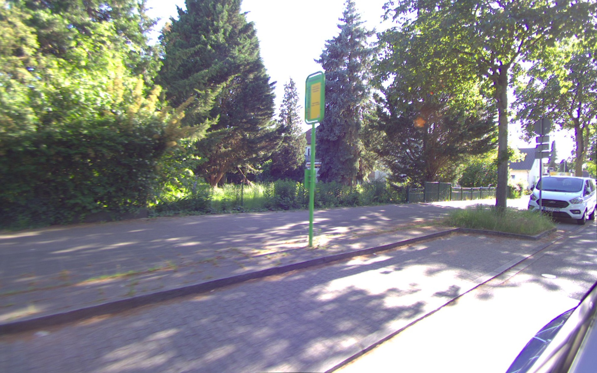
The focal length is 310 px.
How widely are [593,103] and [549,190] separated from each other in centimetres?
1088

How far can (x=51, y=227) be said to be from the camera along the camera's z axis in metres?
6.35

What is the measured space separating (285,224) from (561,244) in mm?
7186

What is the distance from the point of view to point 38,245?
503 cm

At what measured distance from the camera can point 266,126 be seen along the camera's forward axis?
26152mm

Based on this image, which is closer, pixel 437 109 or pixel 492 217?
pixel 492 217

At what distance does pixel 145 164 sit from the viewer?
26.3 ft

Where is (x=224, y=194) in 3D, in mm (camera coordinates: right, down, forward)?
(-2311, 378, 10206)

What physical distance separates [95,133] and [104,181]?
1168mm

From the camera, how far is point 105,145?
22.8ft

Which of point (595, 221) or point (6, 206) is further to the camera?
point (595, 221)

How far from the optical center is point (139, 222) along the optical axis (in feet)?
24.0

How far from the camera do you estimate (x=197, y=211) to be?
9.26 meters

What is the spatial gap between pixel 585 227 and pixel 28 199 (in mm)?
17293

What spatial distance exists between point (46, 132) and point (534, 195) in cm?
1768

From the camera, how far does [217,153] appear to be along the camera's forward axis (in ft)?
74.6

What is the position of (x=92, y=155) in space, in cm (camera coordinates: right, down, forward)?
(-441, -58, 674)

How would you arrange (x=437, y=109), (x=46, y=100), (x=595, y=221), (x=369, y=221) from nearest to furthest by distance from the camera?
(x=46, y=100), (x=369, y=221), (x=595, y=221), (x=437, y=109)

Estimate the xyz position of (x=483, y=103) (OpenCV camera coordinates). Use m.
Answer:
(7.95, -3.25, 13.01)

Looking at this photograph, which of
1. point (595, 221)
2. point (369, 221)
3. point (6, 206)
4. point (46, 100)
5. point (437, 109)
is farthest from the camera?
point (437, 109)

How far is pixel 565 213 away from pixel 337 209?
31.8 feet

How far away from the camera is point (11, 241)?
5189mm
